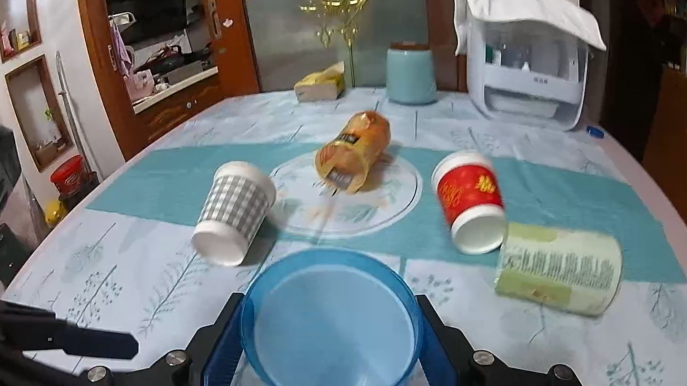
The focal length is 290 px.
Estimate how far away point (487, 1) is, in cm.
35.2
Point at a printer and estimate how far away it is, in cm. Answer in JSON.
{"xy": [526, 77], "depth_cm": 42.0}
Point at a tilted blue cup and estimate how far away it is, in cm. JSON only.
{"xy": [333, 330], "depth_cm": 11.6}
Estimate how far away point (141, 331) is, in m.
0.229
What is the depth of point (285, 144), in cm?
50.2
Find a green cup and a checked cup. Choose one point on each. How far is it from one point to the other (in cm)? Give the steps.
Green cup: pixel (559, 270), depth ≈ 16.6 cm
Checked cup: pixel (233, 211), depth ≈ 26.6 cm
Difference in the image plane ≈ 26.6 cm
Depth difference = 26.6 - 16.6 = 10.0 cm
Straight-line distance = √(difference in the image plane² + depth difference²) = √(26.6² + 10.0²) = 28.4 cm
